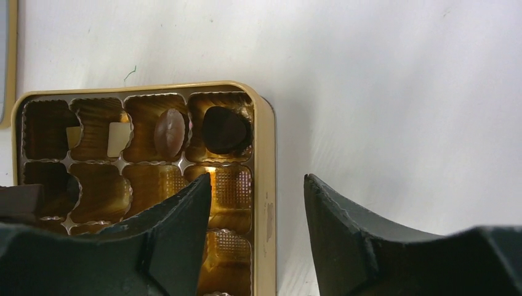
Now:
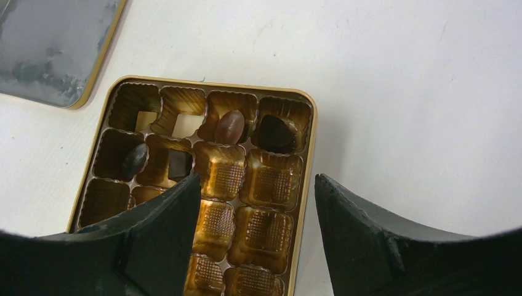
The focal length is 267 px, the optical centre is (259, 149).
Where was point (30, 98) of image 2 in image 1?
out of view
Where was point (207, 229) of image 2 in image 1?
hidden
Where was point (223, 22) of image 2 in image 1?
out of view
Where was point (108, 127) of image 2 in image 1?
[27, 160]
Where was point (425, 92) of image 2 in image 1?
[407, 39]
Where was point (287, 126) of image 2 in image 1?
[238, 115]
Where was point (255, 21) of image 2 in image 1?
out of view
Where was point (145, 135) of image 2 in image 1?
[67, 165]
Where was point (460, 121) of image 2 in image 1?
[454, 73]
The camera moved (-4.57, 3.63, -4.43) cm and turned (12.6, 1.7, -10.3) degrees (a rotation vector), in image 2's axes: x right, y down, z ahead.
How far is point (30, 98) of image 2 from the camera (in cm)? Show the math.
In image 1: out of view, so can't triangulate
Depth by eye ≈ 31.2 cm
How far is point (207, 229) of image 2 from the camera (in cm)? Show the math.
In image 1: hidden, so can't triangulate
Depth by eye ≈ 23.5 cm
